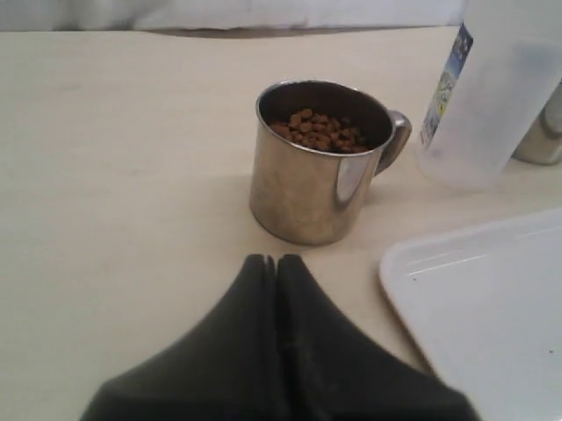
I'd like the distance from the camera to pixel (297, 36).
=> 53.4 centimeters
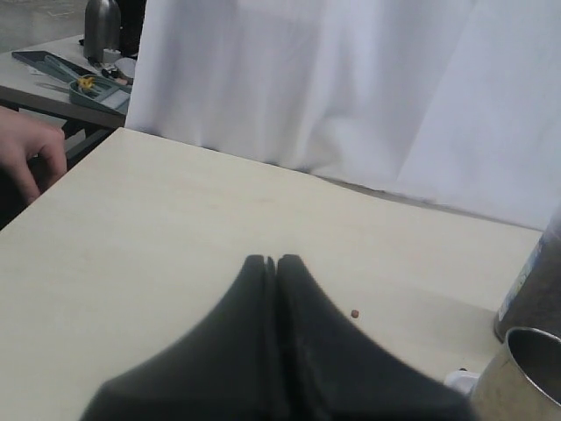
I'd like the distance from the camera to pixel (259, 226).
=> 52.6 centimeters
